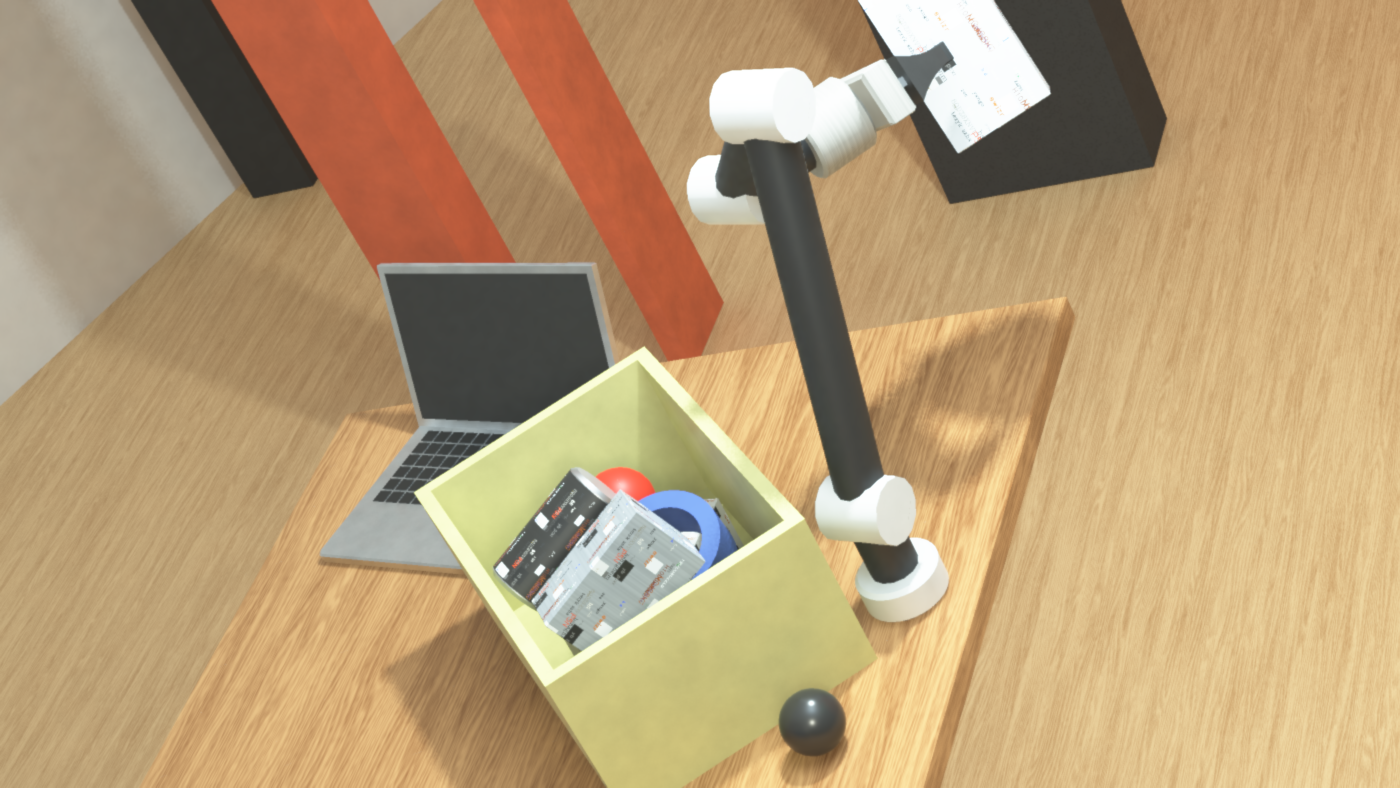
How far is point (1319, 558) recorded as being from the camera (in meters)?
3.646

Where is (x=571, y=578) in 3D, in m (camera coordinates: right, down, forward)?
(-0.111, 0.159, 2.421)

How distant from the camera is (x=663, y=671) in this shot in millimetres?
2383

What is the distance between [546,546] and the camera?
8.174 feet

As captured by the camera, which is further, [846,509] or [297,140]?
[297,140]

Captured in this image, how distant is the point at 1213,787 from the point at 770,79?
1.452 metres

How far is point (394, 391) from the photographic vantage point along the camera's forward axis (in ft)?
16.290

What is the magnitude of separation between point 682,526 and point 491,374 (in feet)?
1.584

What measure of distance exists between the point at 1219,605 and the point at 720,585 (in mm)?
1450

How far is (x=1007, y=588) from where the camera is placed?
3.859 metres

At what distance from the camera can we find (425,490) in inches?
104.60

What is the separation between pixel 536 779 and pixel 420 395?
640mm

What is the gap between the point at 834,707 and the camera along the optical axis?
7.785ft

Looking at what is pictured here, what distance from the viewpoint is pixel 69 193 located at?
18.404 feet

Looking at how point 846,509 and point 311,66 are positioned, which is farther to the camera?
point 311,66

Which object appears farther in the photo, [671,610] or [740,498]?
[740,498]

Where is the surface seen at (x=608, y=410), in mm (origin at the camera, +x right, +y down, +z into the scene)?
(-88, 16, 2691)
